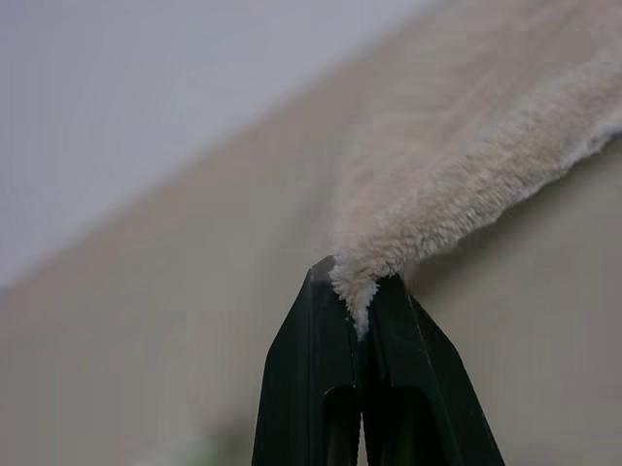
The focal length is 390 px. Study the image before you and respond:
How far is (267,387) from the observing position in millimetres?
64

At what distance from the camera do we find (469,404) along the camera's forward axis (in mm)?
61

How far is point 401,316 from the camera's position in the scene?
70mm

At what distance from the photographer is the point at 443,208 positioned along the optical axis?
7.7cm

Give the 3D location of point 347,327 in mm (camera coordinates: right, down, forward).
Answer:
(6, 17, 68)

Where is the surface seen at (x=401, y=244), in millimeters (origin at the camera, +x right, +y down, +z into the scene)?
(18, 2, 77)

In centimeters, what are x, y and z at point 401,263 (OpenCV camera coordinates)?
(1.8, 0.6, 7.7)

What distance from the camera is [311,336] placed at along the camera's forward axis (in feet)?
0.218

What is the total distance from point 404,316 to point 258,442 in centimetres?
3.3

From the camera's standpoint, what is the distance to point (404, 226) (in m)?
0.076

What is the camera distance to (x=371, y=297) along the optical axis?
2.86 inches

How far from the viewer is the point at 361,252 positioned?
0.077m

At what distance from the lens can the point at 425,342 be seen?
0.067 m
